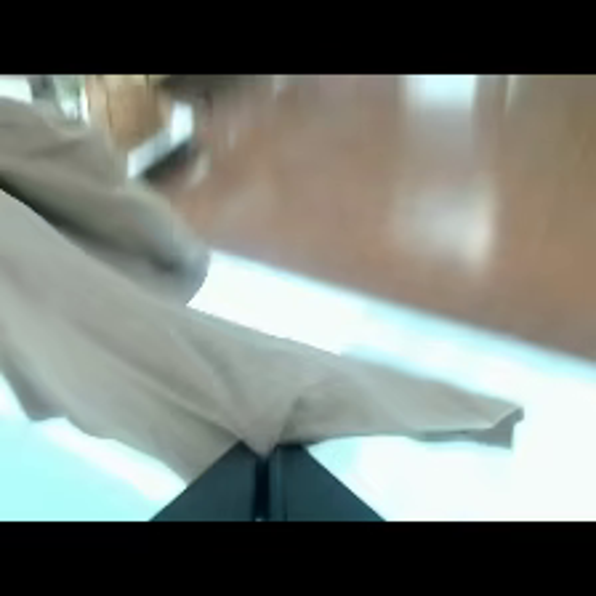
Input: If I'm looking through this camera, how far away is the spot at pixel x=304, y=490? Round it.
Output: 0.15 m
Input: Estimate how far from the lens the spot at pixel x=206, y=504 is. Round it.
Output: 0.14 m
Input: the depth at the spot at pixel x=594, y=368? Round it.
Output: 0.68 m
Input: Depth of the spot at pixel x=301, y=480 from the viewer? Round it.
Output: 0.15 m
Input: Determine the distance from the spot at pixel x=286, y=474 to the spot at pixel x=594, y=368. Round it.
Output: 0.64 m
